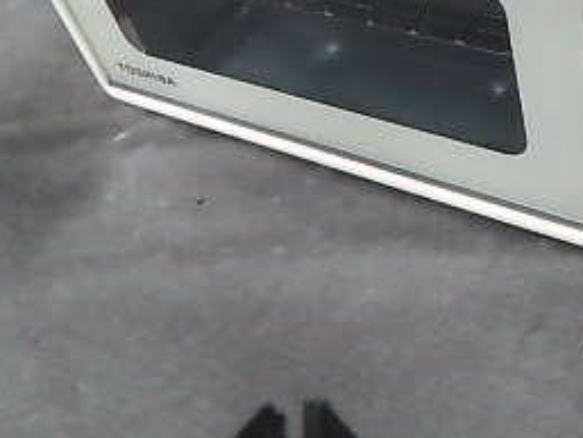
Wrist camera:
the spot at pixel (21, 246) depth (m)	0.553
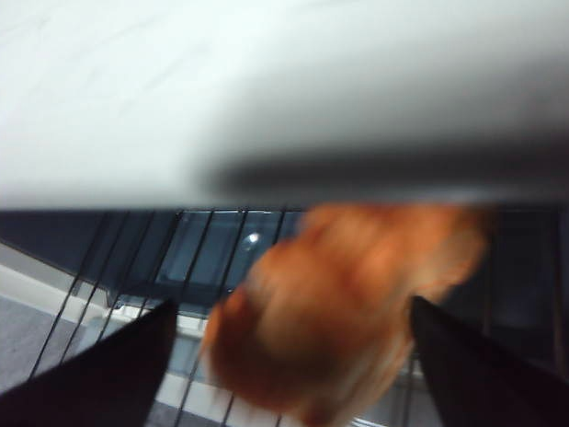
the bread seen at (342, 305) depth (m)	0.113
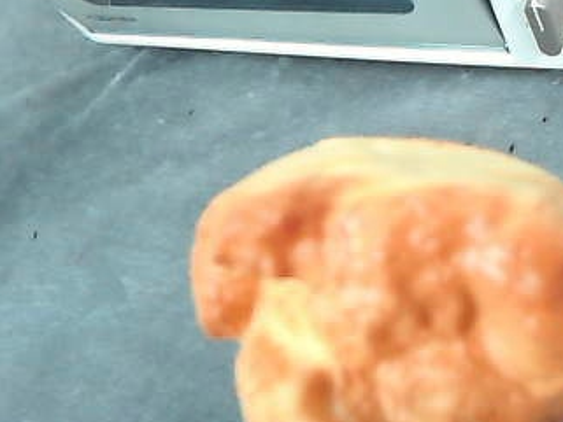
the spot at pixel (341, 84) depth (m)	0.464
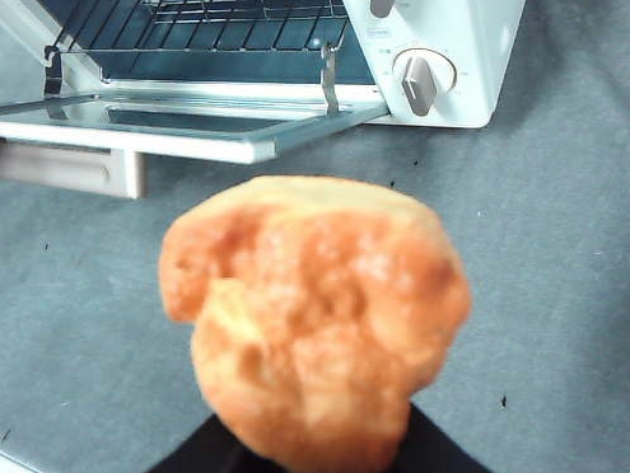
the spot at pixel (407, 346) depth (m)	0.078
